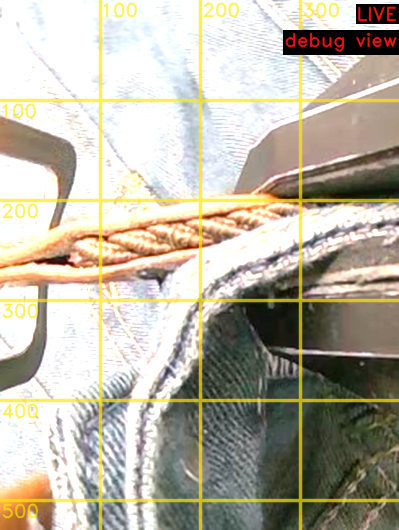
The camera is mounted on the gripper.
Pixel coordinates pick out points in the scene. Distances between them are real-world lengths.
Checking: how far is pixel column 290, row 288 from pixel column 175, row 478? about 2.7 cm
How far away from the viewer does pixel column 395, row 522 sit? about 11.8 cm
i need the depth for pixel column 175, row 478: about 7.7 cm
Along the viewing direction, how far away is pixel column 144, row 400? about 7.6 cm
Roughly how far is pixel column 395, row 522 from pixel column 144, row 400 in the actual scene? about 6.9 cm
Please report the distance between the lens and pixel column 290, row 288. about 7.2 cm
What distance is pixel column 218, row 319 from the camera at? about 7.9 cm
